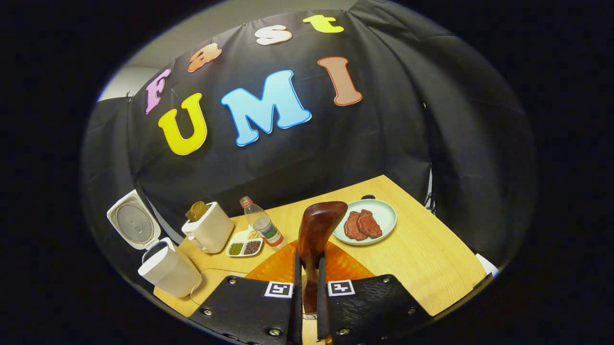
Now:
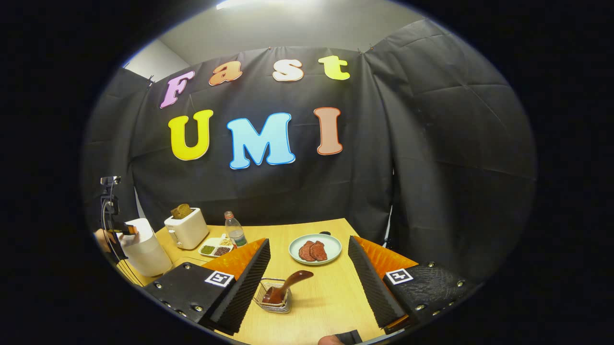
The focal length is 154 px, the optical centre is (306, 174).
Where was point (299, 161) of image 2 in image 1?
[316, 117]
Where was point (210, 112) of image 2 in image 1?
[198, 95]
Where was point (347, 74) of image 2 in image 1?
[340, 28]
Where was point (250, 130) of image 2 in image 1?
[249, 98]
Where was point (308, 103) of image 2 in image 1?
[308, 56]
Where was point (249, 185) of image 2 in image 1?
[265, 159]
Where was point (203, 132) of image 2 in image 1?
[197, 117]
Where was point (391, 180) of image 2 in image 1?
[425, 127]
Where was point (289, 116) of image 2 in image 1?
[290, 72]
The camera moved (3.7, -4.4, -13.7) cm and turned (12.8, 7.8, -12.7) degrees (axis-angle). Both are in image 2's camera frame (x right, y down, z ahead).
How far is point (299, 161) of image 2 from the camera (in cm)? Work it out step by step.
Same point in image 1: (316, 117)
Lens distortion: too large to triangulate
Depth: about 83.8 cm
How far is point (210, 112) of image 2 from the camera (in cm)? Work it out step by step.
Same point in image 1: (198, 95)
Lens distortion: too large to triangulate
Depth: about 70.3 cm
